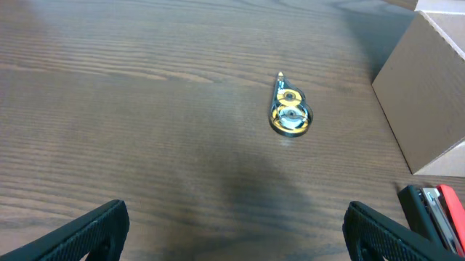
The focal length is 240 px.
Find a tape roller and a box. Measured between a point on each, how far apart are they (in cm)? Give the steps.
Tape roller: pixel (291, 114), depth ≈ 25.8 cm
Box: pixel (418, 83), depth ≈ 22.5 cm
Offset in the image plane ≈ 11.9 cm
Depth offset = 25.8 − 22.5 = 3.3 cm
Straight-line distance = √(offset in the image plane² + depth offset²) = √(11.9² + 3.3²) = 12.3 cm
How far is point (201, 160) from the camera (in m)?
0.234
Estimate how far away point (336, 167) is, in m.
0.234
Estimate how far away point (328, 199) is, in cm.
21.4
